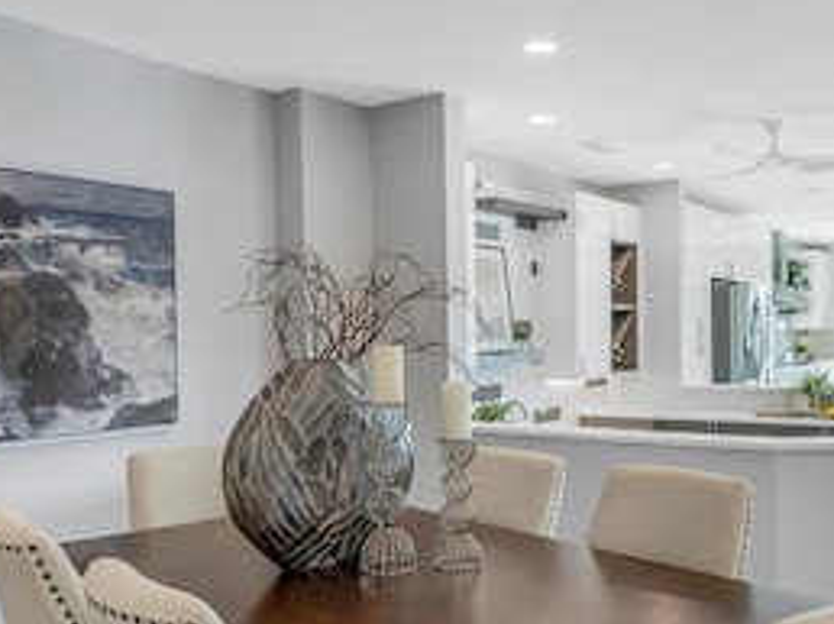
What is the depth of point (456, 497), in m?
2.270
